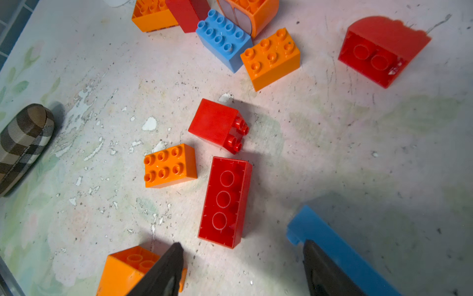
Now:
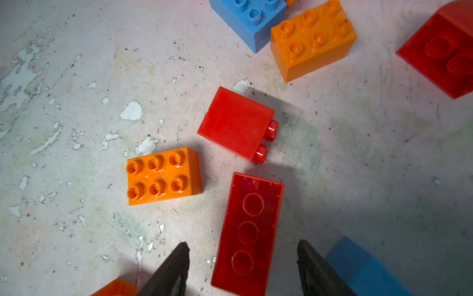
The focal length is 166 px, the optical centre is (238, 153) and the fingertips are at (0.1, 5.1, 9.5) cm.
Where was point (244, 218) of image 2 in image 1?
[221, 188]
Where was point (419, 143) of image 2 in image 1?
[359, 126]
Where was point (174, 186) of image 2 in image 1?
[174, 170]
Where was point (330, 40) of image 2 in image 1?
[281, 57]
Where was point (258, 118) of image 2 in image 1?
[228, 116]
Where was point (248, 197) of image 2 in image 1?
[223, 174]
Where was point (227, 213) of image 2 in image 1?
[209, 185]
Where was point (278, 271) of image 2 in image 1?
[253, 233]
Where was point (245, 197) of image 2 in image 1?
[221, 174]
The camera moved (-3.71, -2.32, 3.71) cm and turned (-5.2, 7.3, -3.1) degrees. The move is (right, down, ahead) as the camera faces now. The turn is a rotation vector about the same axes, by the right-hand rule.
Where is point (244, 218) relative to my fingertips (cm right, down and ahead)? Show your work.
Match in image 1: (221, 188)
Lens distortion: small
With the camera's turn undone = (221, 188) rotated by (5.2, -7.3, 3.1) degrees = (198, 172)
Parallax in x = 198 - 244 = -46 px
Pixels from centre = 198 - 238 = -40 px
Depth = (focal length · move right - pixels from centre · move ahead) / parallax = (166 · (-3.71) - (-40) · 3.71) / (-46) = (-615.86 - (-148.4)) / (-46) = -467.46 / (-46) = 10.2 cm
Right of the camera ≈ 0.4 cm
Down from the camera ≈ 3.7 cm
Offset = (right, down, depth) - fingertips = (0.4, 3.7, 10.2) - (0.1, 5.1, 9.5) = (0.3, -1.4, 0.7) cm
Between the fingers? maybe
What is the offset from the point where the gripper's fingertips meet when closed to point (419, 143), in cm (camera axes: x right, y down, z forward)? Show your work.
Match in image 1: (359, 126)
Lens distortion: small
With the camera's turn undone = (359, 126) rotated by (5.2, -7.3, 3.1) degrees = (332, 119)
Parallax in x = 332 - 419 = -87 px
Pixels from centre = 332 - 238 = 94 px
Depth = (focal length · move right - pixels from centre · move ahead) / parallax = (166 · (-3.71) - 94 · 3.71) / (-87) = (-615.86 - 348.74) / (-87) = -964.6 / (-87) = 11.1 cm
Right of the camera = (x - centre x) · depth / focal length = (419 - 238) · 11.1 / 166 = 12.1 cm
Down from the camera = (y - centre y) · depth / focal length = (143 - 153) · 11.1 / 166 = -0.7 cm
Offset = (right, down, depth) - fingertips = (12.1, -0.7, 11.1) - (0.1, 5.1, 9.5) = (12.0, -5.8, 1.6) cm
Between the fingers? no
